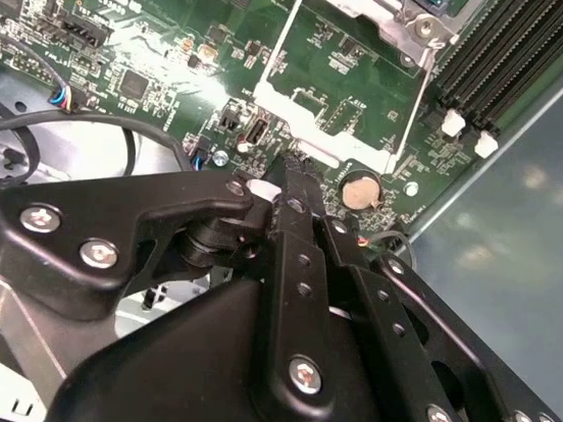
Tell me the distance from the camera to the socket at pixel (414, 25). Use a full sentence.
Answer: Looking through the camera, the socket at pixel (414, 25) is about 0.164 m away.
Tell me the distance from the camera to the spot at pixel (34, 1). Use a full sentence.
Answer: In this image, the depth of the spot at pixel (34, 1) is roughly 0.160 m.
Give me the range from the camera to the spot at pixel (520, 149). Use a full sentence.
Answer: The camera is separated from the spot at pixel (520, 149) by 0.188 m.
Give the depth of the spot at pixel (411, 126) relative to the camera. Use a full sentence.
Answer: The depth at the spot at pixel (411, 126) is 0.197 m.
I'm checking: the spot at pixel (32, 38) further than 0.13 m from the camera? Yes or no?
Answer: Yes
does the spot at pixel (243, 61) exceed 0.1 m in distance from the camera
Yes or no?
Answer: Yes
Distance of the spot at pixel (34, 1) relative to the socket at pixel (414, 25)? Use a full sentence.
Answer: Going straight from the socket at pixel (414, 25) to the spot at pixel (34, 1) covers 0.157 m.
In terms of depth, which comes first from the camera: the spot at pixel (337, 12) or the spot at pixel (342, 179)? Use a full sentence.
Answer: The nearer to the camera, of the spot at pixel (337, 12) and the spot at pixel (342, 179), is the spot at pixel (337, 12).
